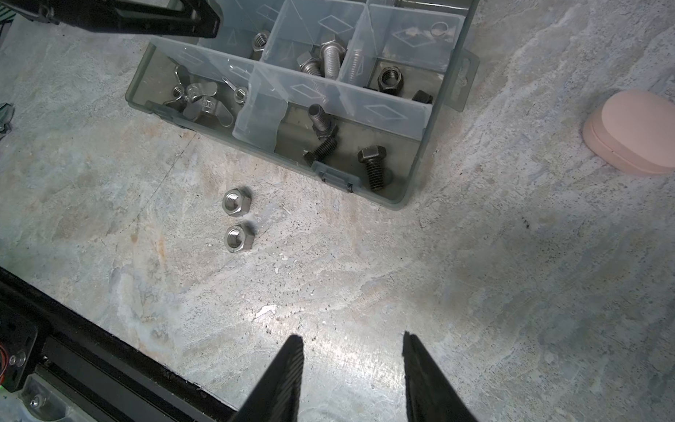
Between pixel column 300, row 73 and pixel column 269, row 213, the one more in the foreground is pixel column 300, row 73.
How much farther pixel column 198, row 167 is than pixel column 59, row 16 from the camera: 15 centimetres.
Relative to the camera, pixel column 628, row 141 sits at a depth of 15 centimetres.
